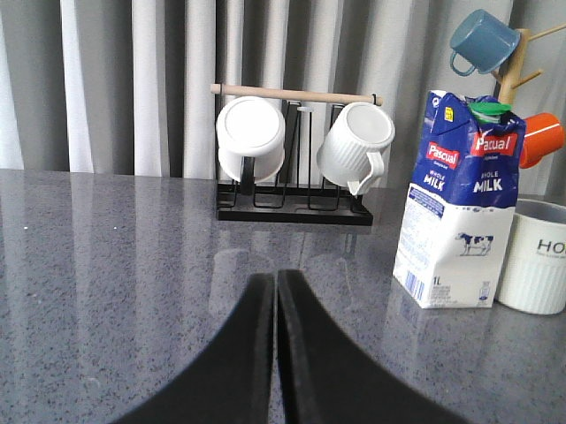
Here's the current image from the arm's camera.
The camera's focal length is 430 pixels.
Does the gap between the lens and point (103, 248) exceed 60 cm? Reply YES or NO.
NO
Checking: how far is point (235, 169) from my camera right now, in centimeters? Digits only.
57.5
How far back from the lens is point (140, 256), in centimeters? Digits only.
47.1
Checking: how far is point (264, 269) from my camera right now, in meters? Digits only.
0.466
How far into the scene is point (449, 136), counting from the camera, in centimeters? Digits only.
39.7
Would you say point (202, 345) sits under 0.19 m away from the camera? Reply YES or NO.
NO
